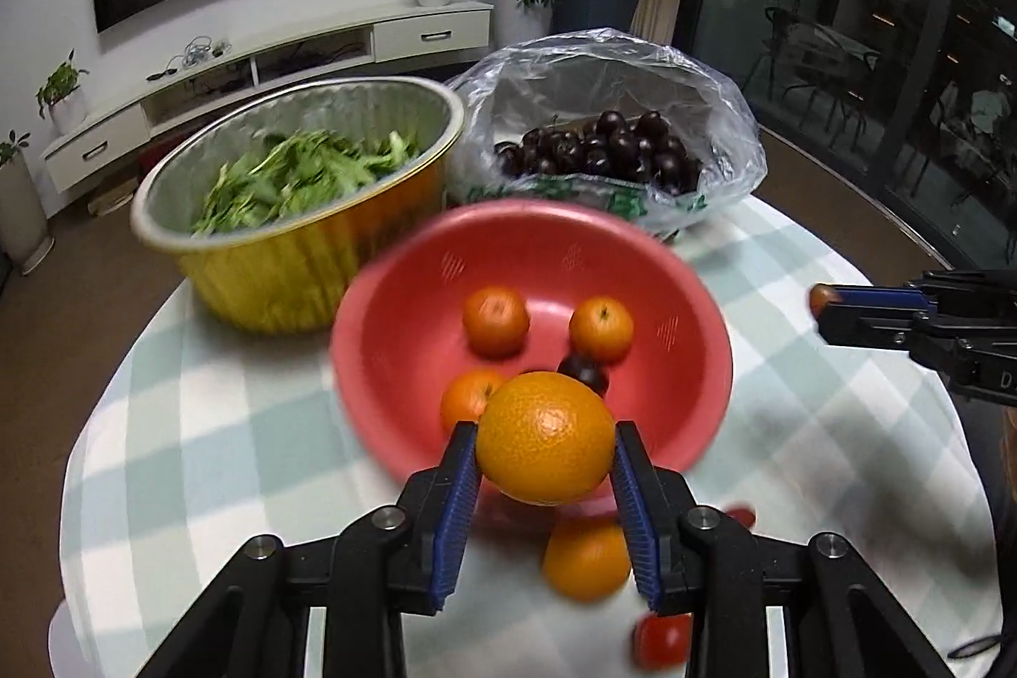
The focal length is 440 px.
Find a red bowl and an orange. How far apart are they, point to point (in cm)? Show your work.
Red bowl: at (388, 359), depth ≈ 21.7 cm
Orange: at (546, 437), depth ≈ 10.1 cm
Gap across the image ≈ 8.2 cm
Depth gap = 21.7 - 10.1 = 11.6 cm
Distance = √(gap across the image² + depth gap²) = √(8.2² + 11.6²) = 14.2 cm
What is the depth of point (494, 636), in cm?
15.7
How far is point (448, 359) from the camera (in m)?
0.253
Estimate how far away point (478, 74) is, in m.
0.288
